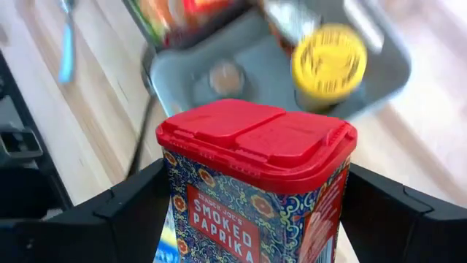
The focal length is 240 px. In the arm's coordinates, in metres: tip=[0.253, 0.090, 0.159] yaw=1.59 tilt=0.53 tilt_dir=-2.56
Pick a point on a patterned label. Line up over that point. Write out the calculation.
Patterned label: pixel (221, 223)
Where the gripper would land: (254, 169)
Gap right in the picture ≈ -0.005 m
Gap up in the picture ≈ -0.016 m
Picture right, in the arm's axes = (cos(yaw), sin(yaw)) = (cos(1.59), sin(1.59)) = (-0.019, 1.000)
Picture up, in the arm's axes = (-sin(yaw), cos(yaw)) = (-1.000, -0.019)
Move = gap right · picture right + gap up · picture up = -0.005 · (-0.019, 1.000) + (-0.016) · (-1.000, -0.019) = (0.016, -0.005) m
New position = tip + move = (0.253, 0.090) + (0.016, -0.005) = (0.269, 0.085) m
Distance to move = √(0.016² + (-0.005)²) = 0.017 m
Lined up before moving (within 0.02 m)? 0.017 < 0.02, so yes
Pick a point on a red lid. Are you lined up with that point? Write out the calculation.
Red lid: pixel (279, 149)
Where the gripper would land: (254, 169)
Gap right in the picture ≈ 0.016 m
Gap up in the picture ≈ 0.010 m
Picture right, in the arm's axes = (cos(yaw), sin(yaw)) = (cos(1.59), sin(1.59)) = (-0.019, 1.000)
Picture up, in the arm's axes = (-sin(yaw), cos(yaw)) = (-1.000, -0.019)
Move = gap right · picture right + gap up · picture up = 0.016 · (-0.019, 1.000) + 0.010 · (-1.000, -0.019) = (-0.010, 0.016) m
New position = tip + move = (0.253, 0.090) + (-0.010, 0.016) = (0.243, 0.106) m
Distance to move = √((-0.010)² + 0.016²) = 0.019 m
Lined up (within 0.02 m)? 0.019 < 0.02, so yes
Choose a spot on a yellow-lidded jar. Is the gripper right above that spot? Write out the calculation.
Yellow-lidded jar: pixel (330, 54)
Where the gripper would land: (254, 169)
Gap right in the picture ≈ 0.041 m
Gap up in the picture ≈ 0.073 m
Picture right, in the arm's axes = (cos(yaw), sin(yaw)) = (cos(1.59), sin(1.59)) = (-0.019, 1.000)
Picture up, in the arm's axes = (-sin(yaw), cos(yaw)) = (-1.000, -0.019)
Move = gap right · picture right + gap up · picture up = 0.041 · (-0.019, 1.000) + 0.073 · (-1.000, -0.019) = (-0.074, 0.040) m
New position = tip + move = (0.253, 0.090) + (-0.074, 0.040) = (0.179, 0.130) m
Distance to move = √((-0.074)² + 0.040²) = 0.084 m
Lined up (within 0.02 m)? 0.084 ≥ 0.02, so no
